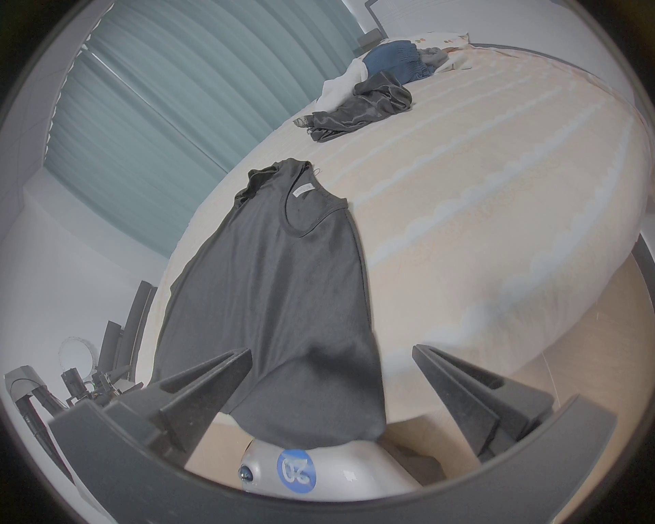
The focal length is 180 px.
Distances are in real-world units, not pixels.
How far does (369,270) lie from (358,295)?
2.4cm

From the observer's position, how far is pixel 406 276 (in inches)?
4.78

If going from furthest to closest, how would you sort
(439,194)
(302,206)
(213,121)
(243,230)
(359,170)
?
(213,121) > (243,230) > (302,206) > (359,170) > (439,194)

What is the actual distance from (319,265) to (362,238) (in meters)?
0.047

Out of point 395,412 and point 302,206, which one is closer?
point 395,412

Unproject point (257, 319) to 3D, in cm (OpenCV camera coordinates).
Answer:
(-7.6, 6.2, 18.0)

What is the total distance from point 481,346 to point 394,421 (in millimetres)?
69

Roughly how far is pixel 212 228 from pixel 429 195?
1.985ft

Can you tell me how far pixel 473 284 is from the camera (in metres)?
0.093

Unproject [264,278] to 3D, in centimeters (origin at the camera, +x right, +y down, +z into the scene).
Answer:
(-7.7, 2.0, 21.1)

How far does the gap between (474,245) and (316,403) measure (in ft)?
0.515

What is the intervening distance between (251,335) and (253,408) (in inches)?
2.88

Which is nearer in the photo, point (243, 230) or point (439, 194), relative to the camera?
point (439, 194)

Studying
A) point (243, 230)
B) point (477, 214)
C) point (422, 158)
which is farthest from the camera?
point (243, 230)

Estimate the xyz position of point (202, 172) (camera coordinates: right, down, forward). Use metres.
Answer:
(-1.193, -0.858, 1.371)

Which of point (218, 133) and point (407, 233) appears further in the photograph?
point (218, 133)

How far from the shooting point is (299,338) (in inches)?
5.51

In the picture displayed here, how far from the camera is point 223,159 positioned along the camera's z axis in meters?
1.350

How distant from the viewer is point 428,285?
11.0cm

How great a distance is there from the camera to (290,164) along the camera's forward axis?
329 millimetres

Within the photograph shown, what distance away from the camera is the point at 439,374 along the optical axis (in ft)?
0.206

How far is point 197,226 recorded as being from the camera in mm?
792

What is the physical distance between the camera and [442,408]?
73 millimetres
